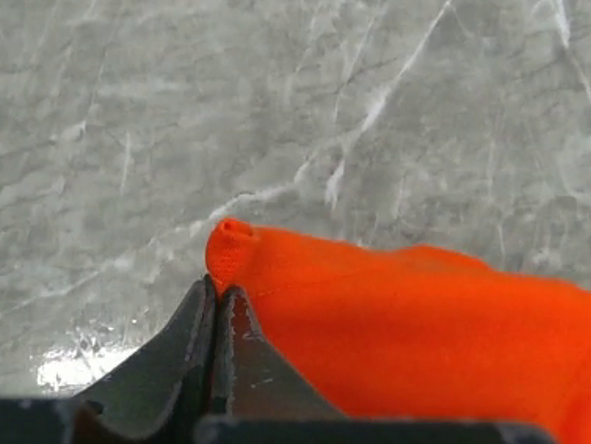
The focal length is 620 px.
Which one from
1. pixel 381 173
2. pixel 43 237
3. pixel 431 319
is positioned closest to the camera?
pixel 431 319

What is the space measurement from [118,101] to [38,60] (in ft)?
0.145

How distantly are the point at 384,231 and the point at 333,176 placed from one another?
1.34 inches

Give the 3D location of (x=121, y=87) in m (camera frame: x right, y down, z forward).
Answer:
(-0.082, -0.063, 0.284)

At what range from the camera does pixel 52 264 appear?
262 mm

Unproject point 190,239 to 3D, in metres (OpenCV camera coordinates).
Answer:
(-0.047, 0.008, 0.270)

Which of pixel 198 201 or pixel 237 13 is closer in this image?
pixel 198 201

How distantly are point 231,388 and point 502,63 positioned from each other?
0.265 m

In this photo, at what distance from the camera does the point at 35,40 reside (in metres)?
0.285

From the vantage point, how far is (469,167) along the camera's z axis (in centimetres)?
29.1

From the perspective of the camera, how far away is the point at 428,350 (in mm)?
242

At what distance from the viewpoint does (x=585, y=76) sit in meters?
0.307

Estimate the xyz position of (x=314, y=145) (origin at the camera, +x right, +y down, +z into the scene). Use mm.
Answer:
(8, -35, 286)

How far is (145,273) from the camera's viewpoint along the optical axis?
0.868ft

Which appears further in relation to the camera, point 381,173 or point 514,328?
point 381,173

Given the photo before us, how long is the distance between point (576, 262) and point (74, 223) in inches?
8.88

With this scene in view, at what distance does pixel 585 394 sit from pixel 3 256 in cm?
25.2

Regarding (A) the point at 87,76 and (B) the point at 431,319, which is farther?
(A) the point at 87,76

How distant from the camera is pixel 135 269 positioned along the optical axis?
26.5cm

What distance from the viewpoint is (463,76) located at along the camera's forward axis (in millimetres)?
301

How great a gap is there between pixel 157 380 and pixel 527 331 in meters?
0.205

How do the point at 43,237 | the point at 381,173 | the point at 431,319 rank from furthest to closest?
the point at 381,173 > the point at 43,237 > the point at 431,319

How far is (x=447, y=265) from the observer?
0.263m
